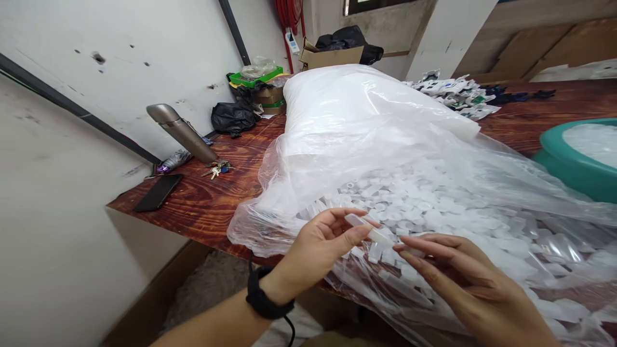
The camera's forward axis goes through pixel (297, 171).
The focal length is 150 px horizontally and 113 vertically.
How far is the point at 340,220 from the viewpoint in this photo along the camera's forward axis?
215mm

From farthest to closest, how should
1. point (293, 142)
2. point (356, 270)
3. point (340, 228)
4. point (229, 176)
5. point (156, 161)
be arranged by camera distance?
1. point (156, 161)
2. point (229, 176)
3. point (293, 142)
4. point (356, 270)
5. point (340, 228)

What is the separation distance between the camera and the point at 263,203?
0.288 m

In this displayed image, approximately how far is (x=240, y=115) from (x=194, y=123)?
0.655 feet

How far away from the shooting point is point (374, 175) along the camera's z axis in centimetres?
36.0

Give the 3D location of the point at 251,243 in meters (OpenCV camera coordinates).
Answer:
(-0.085, 0.175, 0.280)

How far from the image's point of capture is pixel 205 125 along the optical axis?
69.2 cm

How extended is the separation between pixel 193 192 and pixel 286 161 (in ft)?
1.106

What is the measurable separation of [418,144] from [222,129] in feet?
2.460

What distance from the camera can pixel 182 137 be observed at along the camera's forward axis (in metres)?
0.463

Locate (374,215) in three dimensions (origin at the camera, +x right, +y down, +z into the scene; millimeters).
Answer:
(149, 111, 294)

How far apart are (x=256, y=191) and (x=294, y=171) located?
0.157 meters

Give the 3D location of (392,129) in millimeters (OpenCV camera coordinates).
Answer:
(201, -120, 322)

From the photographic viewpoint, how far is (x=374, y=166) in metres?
0.307

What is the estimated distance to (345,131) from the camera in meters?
0.349

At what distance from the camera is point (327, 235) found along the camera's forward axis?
0.203 m

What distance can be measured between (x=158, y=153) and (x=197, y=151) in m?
0.172

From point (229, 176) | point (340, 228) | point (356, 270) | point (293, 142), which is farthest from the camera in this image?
point (229, 176)

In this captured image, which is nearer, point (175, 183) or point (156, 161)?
point (175, 183)

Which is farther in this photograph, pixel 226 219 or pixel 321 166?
pixel 226 219

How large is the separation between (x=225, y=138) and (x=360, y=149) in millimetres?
630

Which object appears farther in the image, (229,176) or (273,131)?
(273,131)

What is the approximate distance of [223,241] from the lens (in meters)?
0.325
